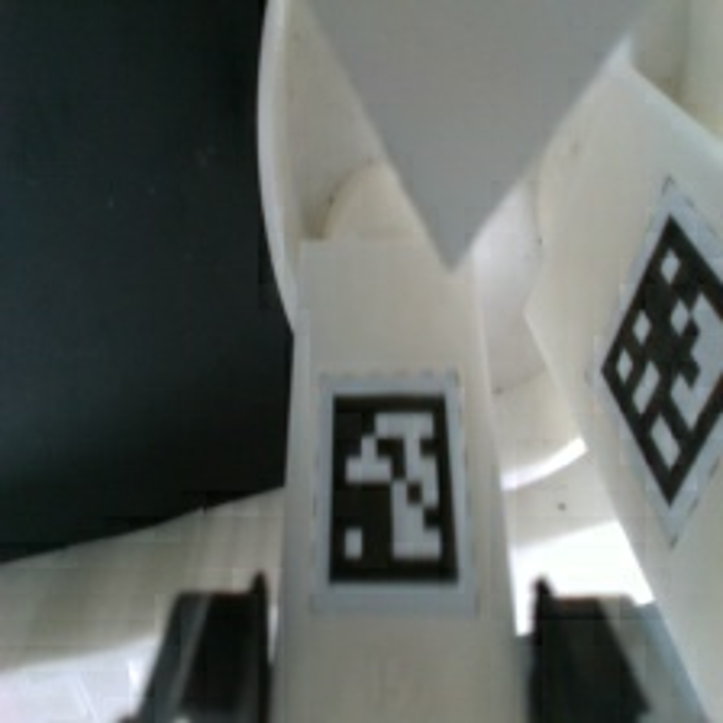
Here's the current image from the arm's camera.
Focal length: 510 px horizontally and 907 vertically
[INFO] less depth (point x=172, y=521 vs point x=340, y=179): Point x=340, y=179.
[INFO] depth of point x=530, y=301: 12.1 cm.
[INFO] point x=95, y=266 camera range: 14.8 cm.
[INFO] closer to camera (point x=585, y=527 vs point x=579, y=282): Point x=579, y=282.
[INFO] point x=234, y=430 camera distance: 16.5 cm.
[INFO] line length point x=585, y=527 to point x=234, y=430: 10.6 cm.
